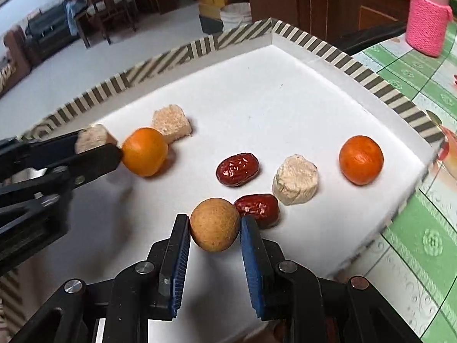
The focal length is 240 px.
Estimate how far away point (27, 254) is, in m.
0.07
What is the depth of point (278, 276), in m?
0.07
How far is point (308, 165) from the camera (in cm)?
14.1
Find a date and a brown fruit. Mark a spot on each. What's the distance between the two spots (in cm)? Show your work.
Date: at (237, 168), depth ~ 14.9 cm
Brown fruit: at (213, 221), depth ~ 10.8 cm
Gap in the image plane ~ 2.8 cm
Depth gap = 14.9 - 10.8 = 4.1 cm
Distance = sqrt(gap in the image plane**2 + depth gap**2) = sqrt(2.8**2 + 4.1**2) = 5.0 cm
